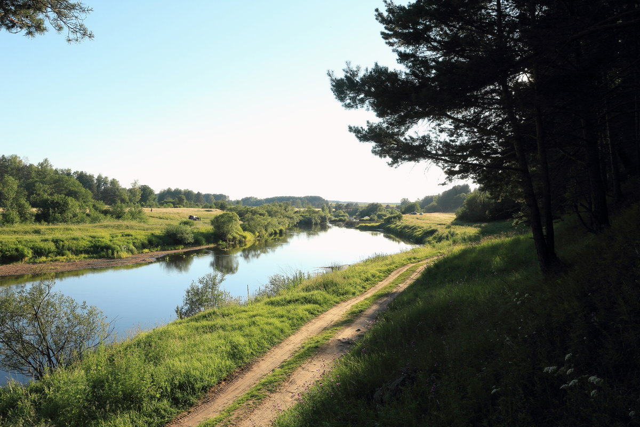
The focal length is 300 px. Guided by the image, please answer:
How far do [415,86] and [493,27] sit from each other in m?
2.00

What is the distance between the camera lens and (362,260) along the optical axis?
92.0ft

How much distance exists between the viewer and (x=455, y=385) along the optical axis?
3.91 meters

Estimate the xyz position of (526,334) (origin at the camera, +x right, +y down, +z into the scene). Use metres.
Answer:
(2.89, 1.69, 4.25)

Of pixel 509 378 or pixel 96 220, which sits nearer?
pixel 509 378

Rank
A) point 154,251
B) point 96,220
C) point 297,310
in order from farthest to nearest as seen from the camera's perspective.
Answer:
point 96,220, point 154,251, point 297,310

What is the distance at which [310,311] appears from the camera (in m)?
10.9

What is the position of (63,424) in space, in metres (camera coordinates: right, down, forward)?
(-4.74, 3.89, 5.62)

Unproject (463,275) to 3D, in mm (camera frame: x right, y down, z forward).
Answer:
(5592, 2397, 11852)

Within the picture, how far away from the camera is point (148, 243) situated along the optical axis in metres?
42.0

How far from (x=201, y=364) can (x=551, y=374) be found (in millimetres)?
6720

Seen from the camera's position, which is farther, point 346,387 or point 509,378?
point 346,387

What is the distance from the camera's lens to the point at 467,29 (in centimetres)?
698

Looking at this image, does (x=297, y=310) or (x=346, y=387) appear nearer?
(x=346, y=387)

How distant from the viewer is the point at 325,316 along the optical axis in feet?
34.8

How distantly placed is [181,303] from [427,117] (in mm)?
18439

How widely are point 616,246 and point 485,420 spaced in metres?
4.04

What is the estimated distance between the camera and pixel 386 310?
9664mm

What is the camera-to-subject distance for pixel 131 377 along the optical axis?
6.29 metres

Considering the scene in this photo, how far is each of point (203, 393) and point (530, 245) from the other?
11873 millimetres

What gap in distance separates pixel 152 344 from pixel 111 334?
5.97m

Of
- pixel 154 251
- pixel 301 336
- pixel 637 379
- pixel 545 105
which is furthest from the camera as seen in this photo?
pixel 154 251

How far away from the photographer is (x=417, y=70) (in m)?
7.00
